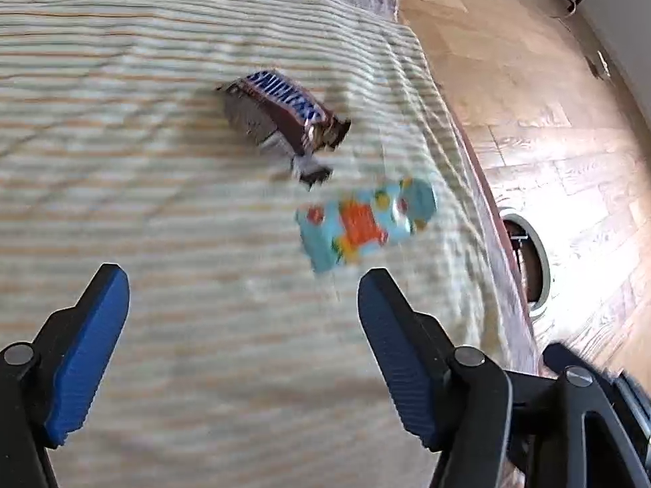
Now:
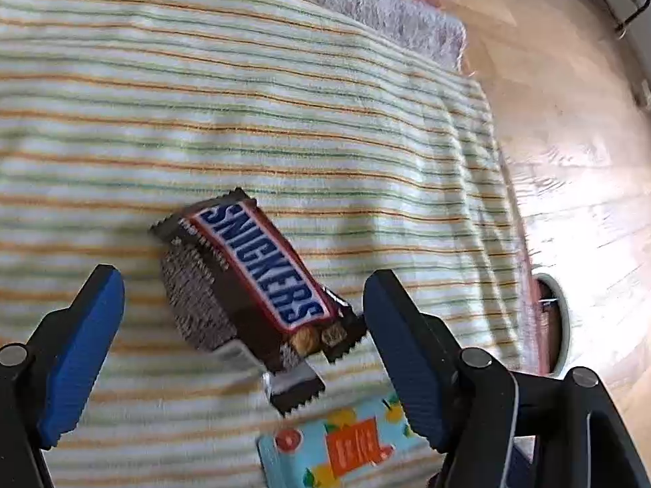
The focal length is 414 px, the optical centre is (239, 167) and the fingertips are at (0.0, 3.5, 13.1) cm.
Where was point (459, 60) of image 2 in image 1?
[395, 15]
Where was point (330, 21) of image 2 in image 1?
out of view
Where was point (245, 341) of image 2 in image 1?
[281, 131]
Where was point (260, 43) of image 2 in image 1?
[260, 2]
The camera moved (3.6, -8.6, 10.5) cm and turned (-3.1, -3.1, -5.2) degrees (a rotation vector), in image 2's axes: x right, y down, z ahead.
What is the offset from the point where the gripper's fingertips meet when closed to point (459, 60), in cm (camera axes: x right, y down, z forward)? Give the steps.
Same point in image 1: (395, 15)
Lens distortion: too large to triangulate
Depth by eye: about 26.2 cm
Right of the camera: about 15.9 cm
Down from the camera: about -7.7 cm
From the fingertips = (right, down, depth) - fingertips = (15.9, -7.7, 26.2) - (0.0, 3.5, 13.1) = (15.9, -11.2, 13.1) cm
Is that point where the fingertips would close? no
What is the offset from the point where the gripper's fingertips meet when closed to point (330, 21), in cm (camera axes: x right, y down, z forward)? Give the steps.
Same point in image 1: out of view, so can't triangulate
Depth by eye: about 22.5 cm
Right of the camera: about 5.3 cm
Down from the camera: about -8.5 cm
From the fingertips = (right, down, depth) - fingertips = (5.3, -8.5, 22.5) - (0.0, 3.5, 13.1) = (5.3, -12.0, 9.4) cm
Is that point where the fingertips would close? no
